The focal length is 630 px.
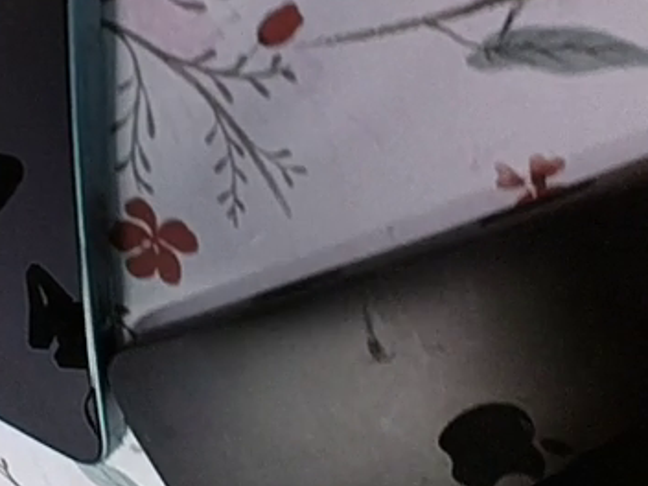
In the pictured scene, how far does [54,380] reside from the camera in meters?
0.129

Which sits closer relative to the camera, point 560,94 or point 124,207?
point 560,94

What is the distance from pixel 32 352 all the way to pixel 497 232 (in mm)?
102

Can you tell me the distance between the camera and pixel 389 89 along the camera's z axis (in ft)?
0.294

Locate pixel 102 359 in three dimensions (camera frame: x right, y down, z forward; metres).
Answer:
(-0.045, 0.024, 0.123)

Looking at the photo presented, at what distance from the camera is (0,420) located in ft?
0.483

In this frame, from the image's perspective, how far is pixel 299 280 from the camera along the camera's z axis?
0.105m

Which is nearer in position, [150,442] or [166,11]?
[166,11]

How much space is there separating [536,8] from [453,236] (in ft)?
0.113

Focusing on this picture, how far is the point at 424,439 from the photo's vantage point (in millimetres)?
101

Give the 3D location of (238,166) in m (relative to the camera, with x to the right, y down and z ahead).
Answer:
(-0.014, -0.013, 0.103)

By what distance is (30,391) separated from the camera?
0.134m

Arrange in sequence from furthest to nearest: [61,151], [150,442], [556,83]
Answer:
[150,442] → [61,151] → [556,83]

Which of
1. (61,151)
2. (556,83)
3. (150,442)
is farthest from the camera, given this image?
(150,442)

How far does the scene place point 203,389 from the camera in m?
0.114

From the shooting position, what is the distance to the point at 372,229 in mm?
98

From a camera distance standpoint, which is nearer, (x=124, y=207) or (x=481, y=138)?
(x=481, y=138)

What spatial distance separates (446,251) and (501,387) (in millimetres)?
23

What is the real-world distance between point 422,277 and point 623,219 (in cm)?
3.0

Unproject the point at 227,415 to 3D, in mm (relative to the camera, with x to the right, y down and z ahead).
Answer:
(-18, 32, 114)

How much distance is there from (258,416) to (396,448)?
2.6 centimetres

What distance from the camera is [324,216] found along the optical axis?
0.330ft
